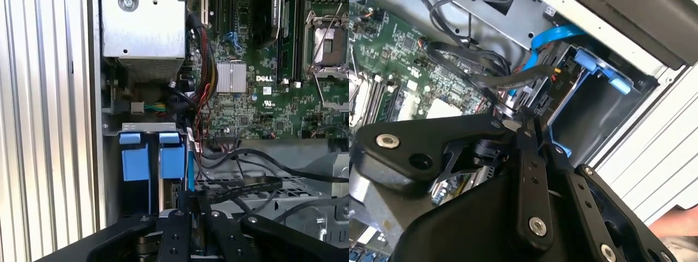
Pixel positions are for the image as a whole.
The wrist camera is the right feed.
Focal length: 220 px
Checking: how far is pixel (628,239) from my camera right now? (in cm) 8.7
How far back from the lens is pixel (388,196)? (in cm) 6.5
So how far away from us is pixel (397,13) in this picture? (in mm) 290
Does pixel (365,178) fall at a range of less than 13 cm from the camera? yes
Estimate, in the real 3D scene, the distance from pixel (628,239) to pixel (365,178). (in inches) 3.9
